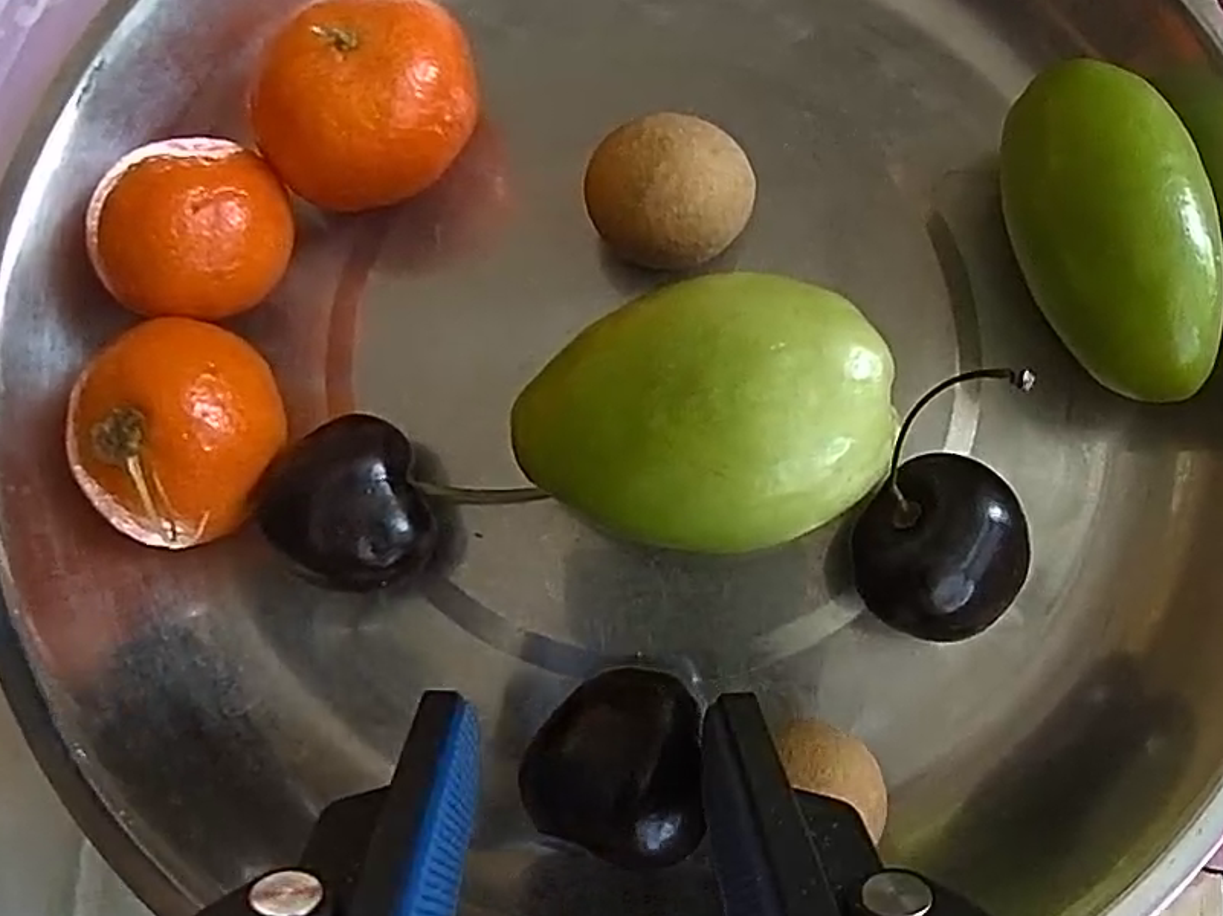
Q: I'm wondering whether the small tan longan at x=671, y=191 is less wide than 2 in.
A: yes
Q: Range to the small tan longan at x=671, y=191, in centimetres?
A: 14.5
